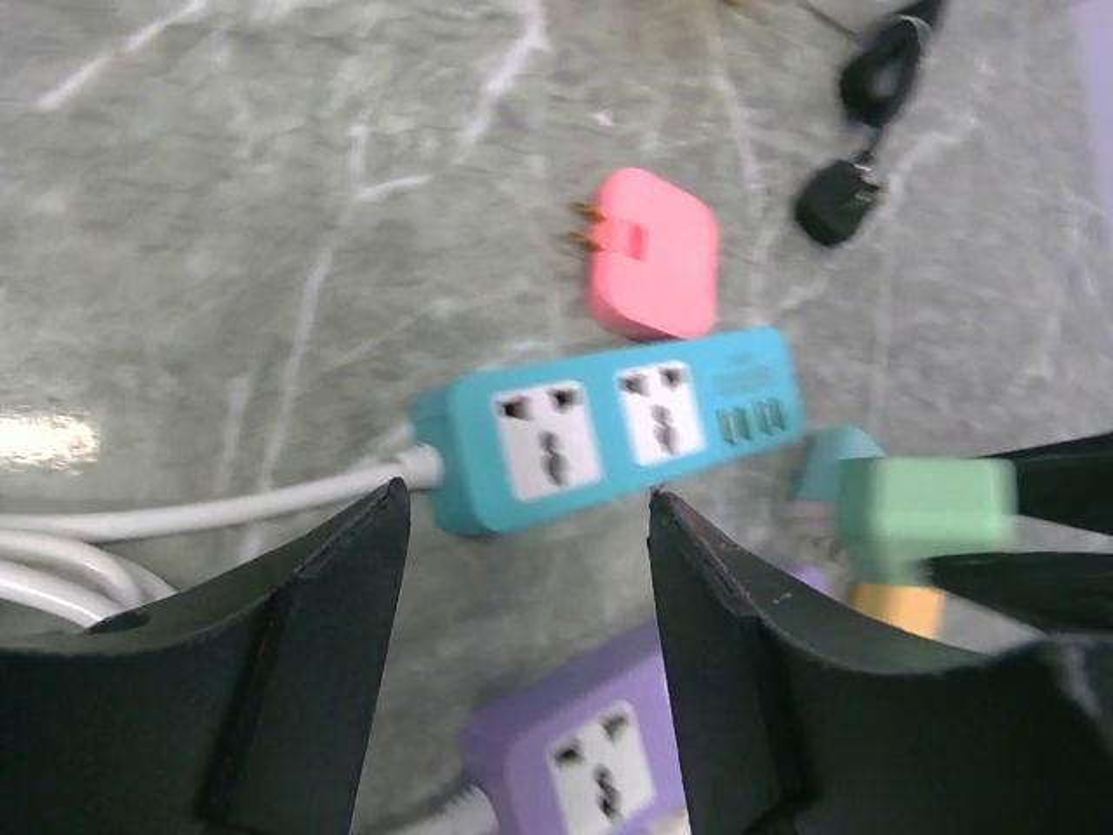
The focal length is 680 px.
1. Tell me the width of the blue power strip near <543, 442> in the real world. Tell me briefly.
Somewhere near 4.7 cm.
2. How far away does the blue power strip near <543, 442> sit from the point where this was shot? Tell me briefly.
That's 21.7 cm.
